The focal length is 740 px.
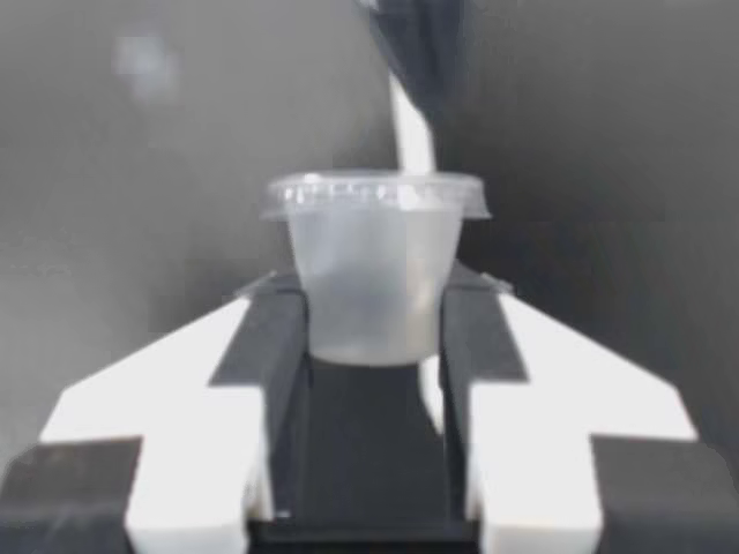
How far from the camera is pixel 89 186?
28.6 centimetres

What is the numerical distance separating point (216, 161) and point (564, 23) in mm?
136

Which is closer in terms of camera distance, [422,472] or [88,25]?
[422,472]

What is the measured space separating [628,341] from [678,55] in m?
0.102

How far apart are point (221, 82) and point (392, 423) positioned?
0.153 metres

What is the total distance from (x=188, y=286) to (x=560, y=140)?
0.140 metres

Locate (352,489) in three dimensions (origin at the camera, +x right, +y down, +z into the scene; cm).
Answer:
(-0.4, 6.1, 22.1)

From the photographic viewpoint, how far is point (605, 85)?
0.835 feet

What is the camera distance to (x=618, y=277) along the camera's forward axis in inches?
9.33

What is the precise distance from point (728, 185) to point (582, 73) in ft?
0.203

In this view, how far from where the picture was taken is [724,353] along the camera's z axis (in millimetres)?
222

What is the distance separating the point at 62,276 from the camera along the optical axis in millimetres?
271

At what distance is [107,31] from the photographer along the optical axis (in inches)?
12.40

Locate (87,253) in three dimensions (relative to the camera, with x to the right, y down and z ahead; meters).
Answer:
(-0.104, -0.013, 0.274)

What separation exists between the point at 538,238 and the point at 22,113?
0.714 ft

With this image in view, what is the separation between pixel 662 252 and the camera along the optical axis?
0.238m

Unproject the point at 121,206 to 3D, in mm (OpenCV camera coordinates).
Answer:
(-93, -31, 280)

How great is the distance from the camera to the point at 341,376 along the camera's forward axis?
23.9 centimetres

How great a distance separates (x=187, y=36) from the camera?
0.997ft
